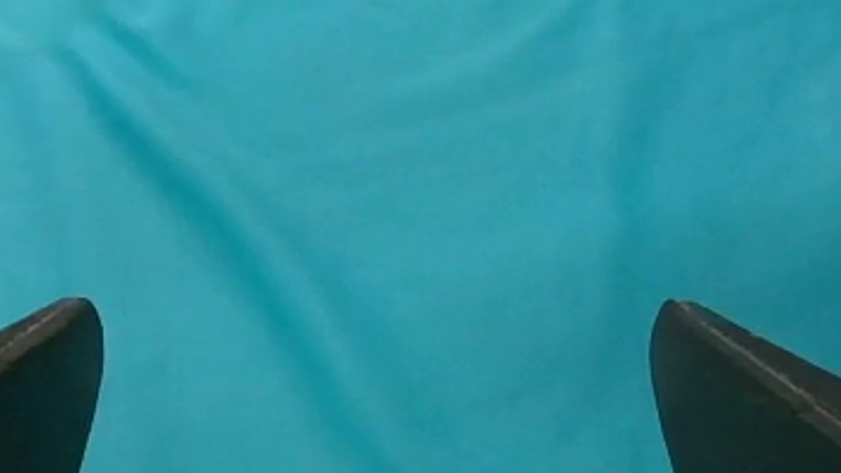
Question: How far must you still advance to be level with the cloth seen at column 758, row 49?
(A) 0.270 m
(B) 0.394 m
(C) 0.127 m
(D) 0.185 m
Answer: D

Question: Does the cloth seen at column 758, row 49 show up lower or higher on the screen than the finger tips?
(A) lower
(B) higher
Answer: B

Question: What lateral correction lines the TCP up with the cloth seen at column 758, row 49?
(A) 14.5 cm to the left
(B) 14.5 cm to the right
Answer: B

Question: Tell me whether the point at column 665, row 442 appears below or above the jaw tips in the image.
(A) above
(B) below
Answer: B

